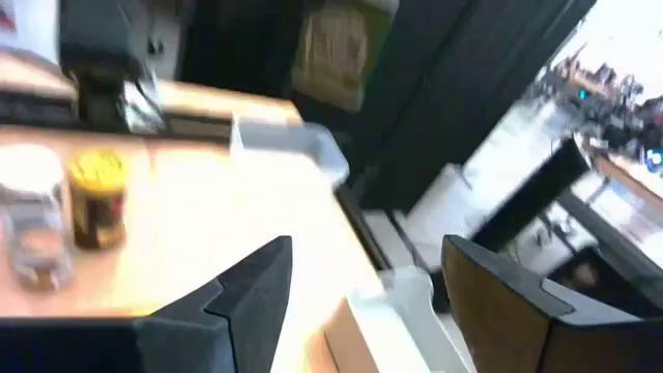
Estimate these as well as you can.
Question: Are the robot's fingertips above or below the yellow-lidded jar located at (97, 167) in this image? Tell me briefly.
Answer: The robot's fingertips appear below the yellow-lidded jar located at (97, 167) in the image.

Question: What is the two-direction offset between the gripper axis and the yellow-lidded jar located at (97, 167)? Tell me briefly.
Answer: Move the gripper 235 mm left and 37 mm down.

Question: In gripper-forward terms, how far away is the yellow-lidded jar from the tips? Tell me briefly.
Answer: Looks like 206 mm.

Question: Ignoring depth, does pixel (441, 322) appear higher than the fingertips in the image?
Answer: No.

